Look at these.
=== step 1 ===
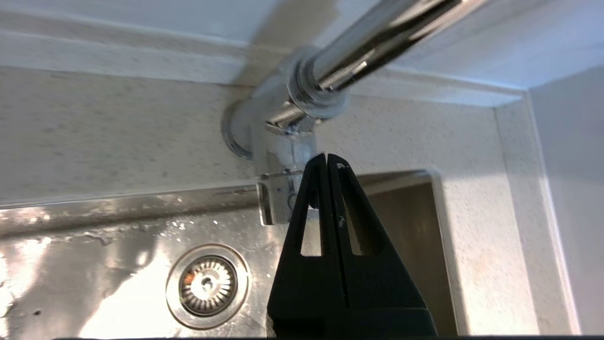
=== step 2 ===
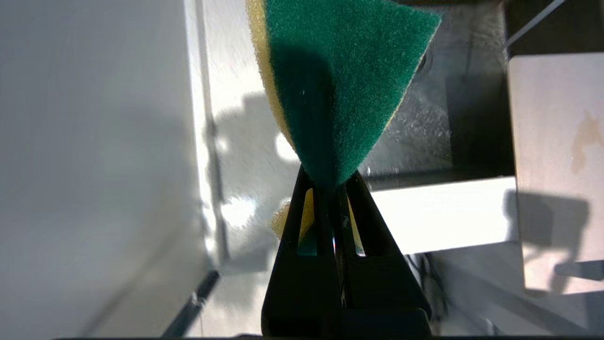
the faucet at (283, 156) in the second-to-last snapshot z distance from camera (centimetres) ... 16.8
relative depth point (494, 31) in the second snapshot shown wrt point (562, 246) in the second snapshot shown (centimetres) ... 22.2
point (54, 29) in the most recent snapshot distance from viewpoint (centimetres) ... 17.3
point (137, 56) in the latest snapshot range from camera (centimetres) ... 27.5
